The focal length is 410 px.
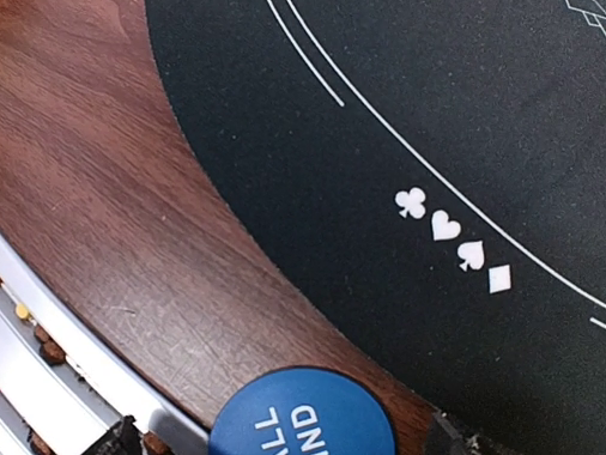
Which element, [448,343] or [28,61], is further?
[28,61]

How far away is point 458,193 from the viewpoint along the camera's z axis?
111 mm

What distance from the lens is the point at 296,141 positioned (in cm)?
11.7

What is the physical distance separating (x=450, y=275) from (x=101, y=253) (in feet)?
0.33

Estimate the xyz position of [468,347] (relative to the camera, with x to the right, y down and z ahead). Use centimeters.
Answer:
(4.5, 3.2, 10.1)

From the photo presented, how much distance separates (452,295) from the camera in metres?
0.10

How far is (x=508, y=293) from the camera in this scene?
10.4 cm

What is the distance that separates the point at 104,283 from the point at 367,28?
11.9 cm

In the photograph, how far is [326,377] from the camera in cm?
10.0

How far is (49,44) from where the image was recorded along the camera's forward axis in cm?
13.6

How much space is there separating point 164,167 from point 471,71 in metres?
0.10

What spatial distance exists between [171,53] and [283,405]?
0.12 metres

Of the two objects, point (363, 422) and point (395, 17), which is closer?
point (363, 422)

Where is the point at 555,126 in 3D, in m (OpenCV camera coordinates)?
(0.085, -0.034, 0.116)

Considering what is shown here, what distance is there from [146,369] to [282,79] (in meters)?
0.10

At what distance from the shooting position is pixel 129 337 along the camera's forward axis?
106 millimetres

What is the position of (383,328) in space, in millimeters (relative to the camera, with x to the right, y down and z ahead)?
(21, 26, 103)

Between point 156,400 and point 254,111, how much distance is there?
90 millimetres

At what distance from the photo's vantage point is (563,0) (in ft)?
0.43

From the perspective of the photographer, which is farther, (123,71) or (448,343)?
(123,71)

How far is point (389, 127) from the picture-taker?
0.12 meters
